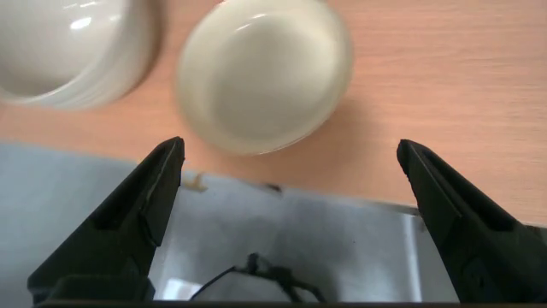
<question>From this vantage point, how far off is the spot at pixel [51, 202]? Give it in cm. Roughly is fine. Write numbers in words.</question>
<answer>Sixty-one centimetres</answer>
<question>I want to know how far the spot at pixel [267, 285] is from the camera. Give it in cm. Roughly is fine. Write numbers in words.</question>
<answer>Seventy-five centimetres</answer>
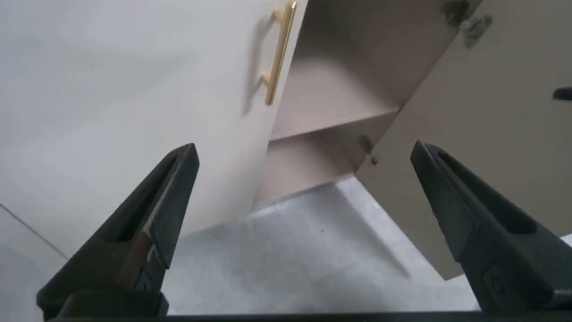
<question>From this vantage point, how far off is the spot at pixel [316, 115]? Give it in cm. Roughly is fine. Write numbers in words.</question>
<answer>Sixty-four centimetres</answer>
<question>I want to know how far the spot at pixel [144, 35] is from the camera. Give it in cm. Roughly is fine. Write numbers in words.</question>
<answer>Twenty-seven centimetres</answer>
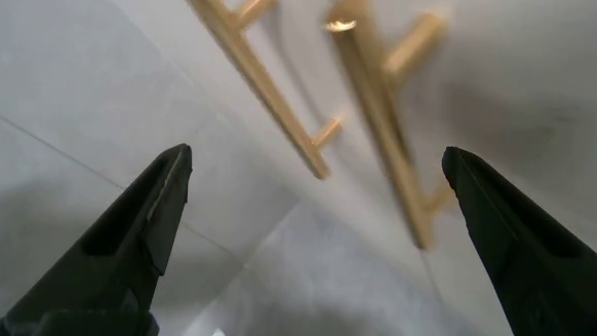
<question>From this vantage point, how far off is the spot at pixel [24, 24]? Give it in cm. Roughly is fine. Write numbers in words.</question>
<answer>Thirty-eight centimetres</answer>
<question>I want to know how far the spot at pixel [252, 307] is from the camera. Give it in cm. Roughly is fine. Write numbers in words.</question>
<answer>Eighty-three centimetres</answer>
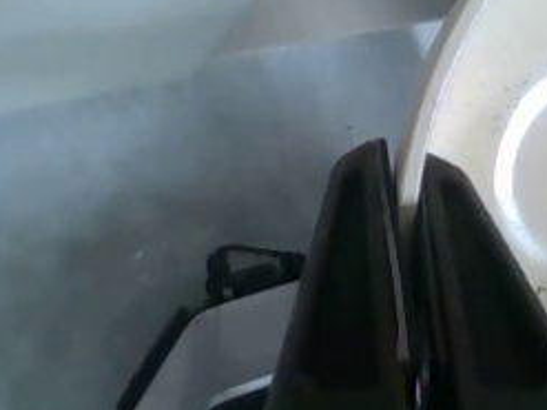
<question>From this vantage point, how far off is the spot at pixel [111, 382]? Give it in cm. Roughly is fine. Write numbers in words.</question>
<answer>Ninety-five centimetres</answer>
<question>I want to know how far the spot at pixel [202, 140] is from the camera. Give it in cm. Roughly is fine. Write numbers in words.</question>
<answer>Ninety-six centimetres</answer>
